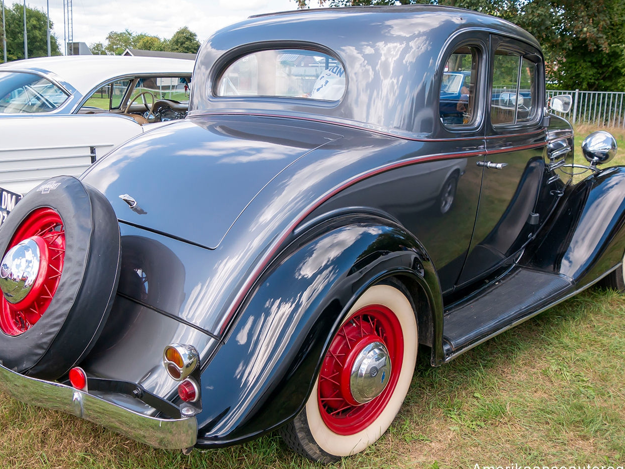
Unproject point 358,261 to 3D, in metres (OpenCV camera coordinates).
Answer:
(0.17, 0.10, 2.00)

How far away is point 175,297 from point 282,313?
0.42 m

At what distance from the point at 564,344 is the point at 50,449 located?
290 cm

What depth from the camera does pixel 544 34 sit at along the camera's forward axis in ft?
57.8

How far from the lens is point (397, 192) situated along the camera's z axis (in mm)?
2420

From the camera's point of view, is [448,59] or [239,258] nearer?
[239,258]

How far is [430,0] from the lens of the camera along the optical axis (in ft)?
66.1

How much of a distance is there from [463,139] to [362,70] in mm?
650

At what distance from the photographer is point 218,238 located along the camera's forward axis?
6.51 ft

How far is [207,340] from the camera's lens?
71.6 inches

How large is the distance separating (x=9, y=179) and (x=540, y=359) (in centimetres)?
395

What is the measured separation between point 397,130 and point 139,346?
1499mm

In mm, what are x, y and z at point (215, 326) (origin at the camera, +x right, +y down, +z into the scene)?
(-339, 321, 1833)

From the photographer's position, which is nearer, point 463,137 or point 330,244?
point 330,244

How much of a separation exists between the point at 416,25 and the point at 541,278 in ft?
5.60

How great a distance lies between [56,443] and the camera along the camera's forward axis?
225 cm

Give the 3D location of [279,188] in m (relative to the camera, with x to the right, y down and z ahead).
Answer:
(-0.13, -0.18, 2.09)

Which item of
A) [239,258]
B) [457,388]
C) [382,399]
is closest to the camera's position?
[239,258]

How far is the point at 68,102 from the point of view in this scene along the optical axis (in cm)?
487

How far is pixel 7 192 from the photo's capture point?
2.83 m

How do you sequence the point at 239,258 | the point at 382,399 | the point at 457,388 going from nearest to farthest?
the point at 239,258, the point at 382,399, the point at 457,388

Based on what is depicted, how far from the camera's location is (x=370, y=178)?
2293 mm

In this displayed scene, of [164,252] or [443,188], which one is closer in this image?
[164,252]
